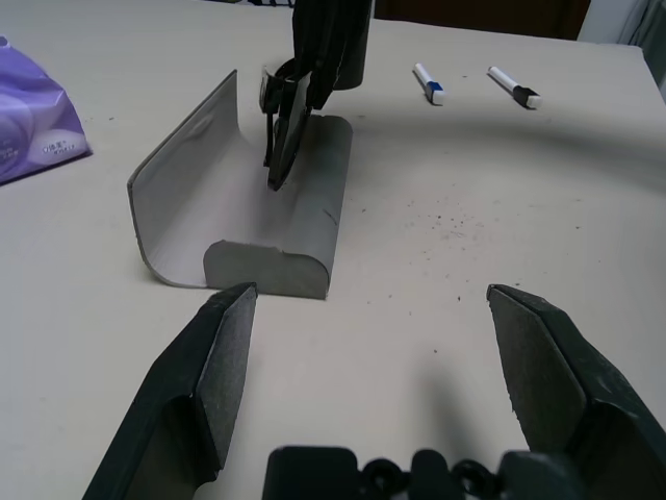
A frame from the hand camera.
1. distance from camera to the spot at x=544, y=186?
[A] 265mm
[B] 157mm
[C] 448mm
[A]
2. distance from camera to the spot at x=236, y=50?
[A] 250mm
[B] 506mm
[B]
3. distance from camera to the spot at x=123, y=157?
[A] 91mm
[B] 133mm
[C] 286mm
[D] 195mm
[C]
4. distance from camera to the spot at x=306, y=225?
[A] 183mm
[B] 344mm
[A]
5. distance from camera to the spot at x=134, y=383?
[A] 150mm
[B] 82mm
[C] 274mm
[A]
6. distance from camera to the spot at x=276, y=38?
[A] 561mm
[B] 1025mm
[A]
